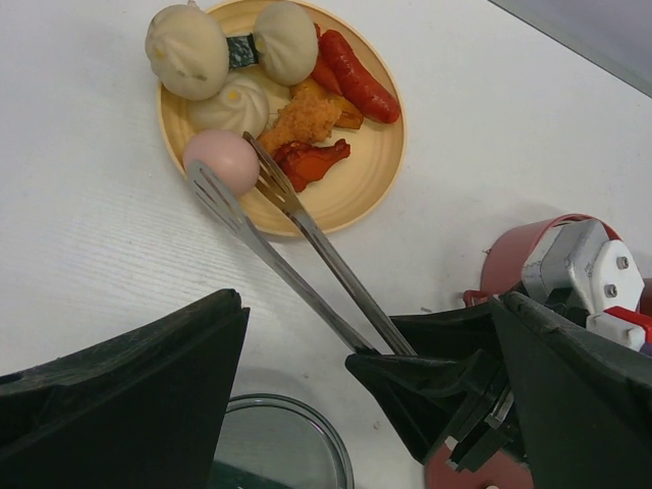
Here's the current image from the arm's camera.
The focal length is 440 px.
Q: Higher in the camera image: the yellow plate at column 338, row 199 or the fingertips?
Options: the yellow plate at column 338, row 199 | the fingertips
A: the yellow plate at column 338, row 199
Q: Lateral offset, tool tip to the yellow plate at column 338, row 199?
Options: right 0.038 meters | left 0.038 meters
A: left 0.038 meters
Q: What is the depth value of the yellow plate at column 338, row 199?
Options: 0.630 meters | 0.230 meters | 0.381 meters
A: 0.381 meters
